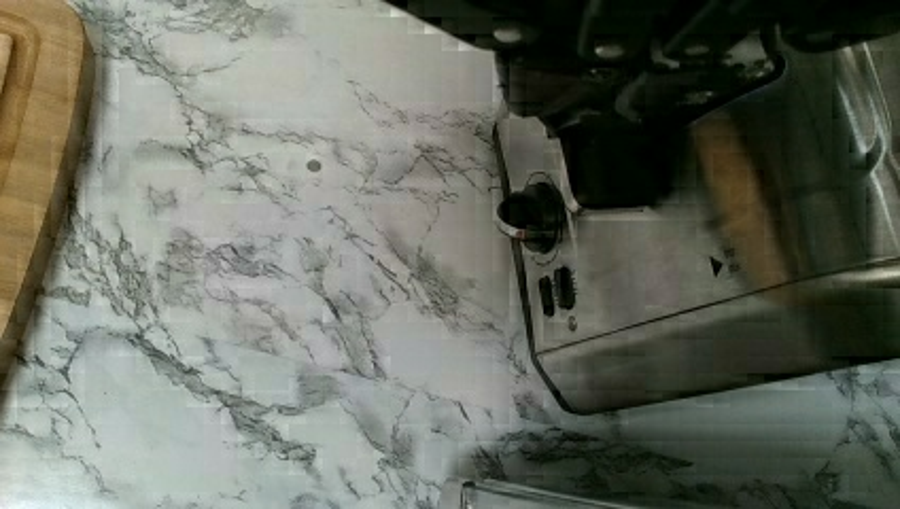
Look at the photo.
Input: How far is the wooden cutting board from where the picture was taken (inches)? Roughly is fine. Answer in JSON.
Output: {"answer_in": 10}
